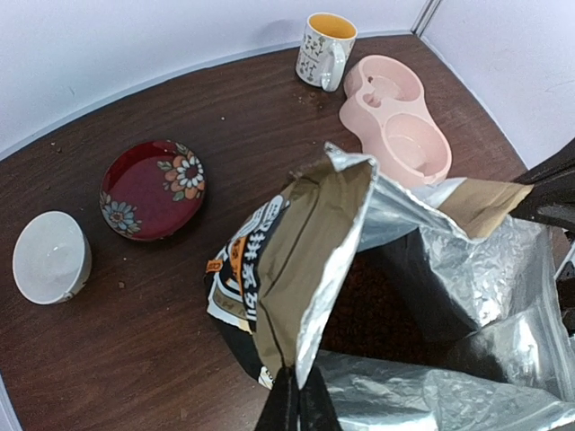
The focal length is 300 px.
- For this image, determine the depth of point 140,153. Measure in inches.
- ~15.8 inches
- depth of point 243,392
Measure in inches.
- ~13.0 inches
- depth from camera for point 352,125
Measure in inches.
- ~19.4 inches
- What distance is point 343,147 from the camera at? Measure in inches.
- ~19.1 inches
- Hey, which is nearer the camera, point 421,131 or point 107,130?
- Point 107,130
- What's the distance between point 343,147 and point 421,131? Measure in inches.
- ~6.0 inches
- Work out how far point 243,392 is from point 352,125. Measure in inches.
- ~17.4 inches
